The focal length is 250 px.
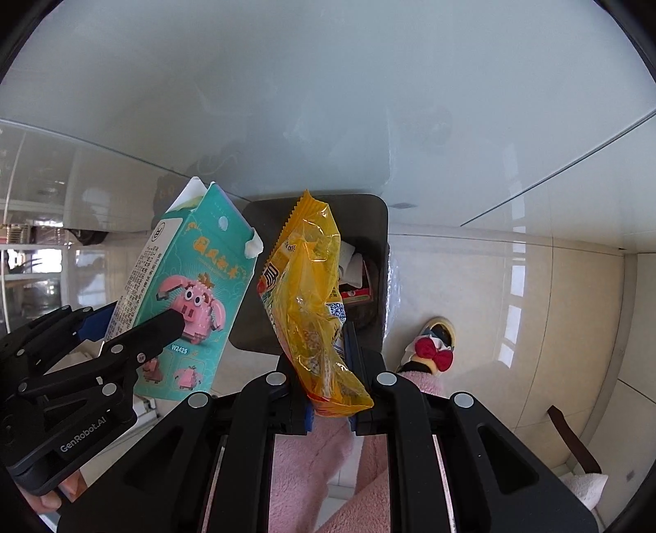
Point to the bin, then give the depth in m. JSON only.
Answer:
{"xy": [375, 230], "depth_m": 0.279}

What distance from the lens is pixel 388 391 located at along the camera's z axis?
6.7 cm

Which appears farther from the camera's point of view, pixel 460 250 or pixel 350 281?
pixel 460 250

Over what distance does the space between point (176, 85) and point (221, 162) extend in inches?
4.87

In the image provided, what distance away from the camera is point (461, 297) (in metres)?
0.59

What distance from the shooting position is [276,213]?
1.114ft

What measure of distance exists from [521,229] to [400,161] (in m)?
0.47

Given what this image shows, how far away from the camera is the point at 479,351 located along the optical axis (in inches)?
22.74

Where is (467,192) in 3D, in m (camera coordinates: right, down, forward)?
(0.171, -0.093, 0.264)

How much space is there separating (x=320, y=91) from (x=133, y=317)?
0.511 feet

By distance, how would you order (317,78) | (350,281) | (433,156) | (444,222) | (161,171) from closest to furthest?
(317,78) < (433,156) < (161,171) < (350,281) < (444,222)

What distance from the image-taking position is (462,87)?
8.6 cm

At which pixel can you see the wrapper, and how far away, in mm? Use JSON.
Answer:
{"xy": [312, 304], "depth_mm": 84}

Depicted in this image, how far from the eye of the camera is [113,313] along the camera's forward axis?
0.371 ft

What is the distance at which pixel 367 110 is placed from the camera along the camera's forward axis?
0.405 ft

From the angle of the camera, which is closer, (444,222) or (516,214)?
(516,214)

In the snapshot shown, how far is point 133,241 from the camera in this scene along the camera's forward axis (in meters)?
0.88

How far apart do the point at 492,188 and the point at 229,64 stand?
0.28 m

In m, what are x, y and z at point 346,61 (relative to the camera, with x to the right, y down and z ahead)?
(0.008, -0.090, 0.082)
